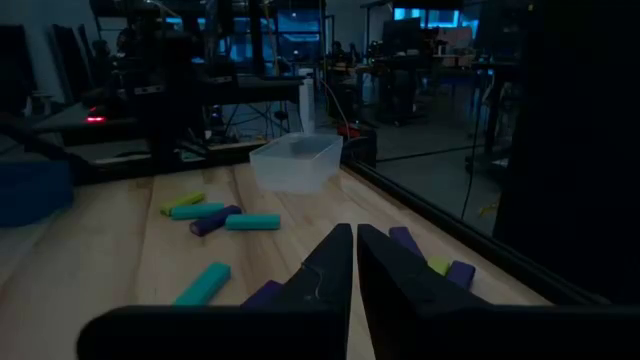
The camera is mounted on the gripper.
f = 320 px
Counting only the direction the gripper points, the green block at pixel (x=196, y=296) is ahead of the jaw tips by 16.3 centimetres.
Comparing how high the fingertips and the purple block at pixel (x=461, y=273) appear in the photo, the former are higher.
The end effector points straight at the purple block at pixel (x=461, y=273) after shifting 13.6 centimetres right and 15.3 centimetres down.
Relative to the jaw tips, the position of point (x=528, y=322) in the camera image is lower.
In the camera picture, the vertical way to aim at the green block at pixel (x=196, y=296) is down.
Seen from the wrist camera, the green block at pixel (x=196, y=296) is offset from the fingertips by 13.5 centimetres left.
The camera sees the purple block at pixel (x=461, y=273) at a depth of 33.9 centimetres.
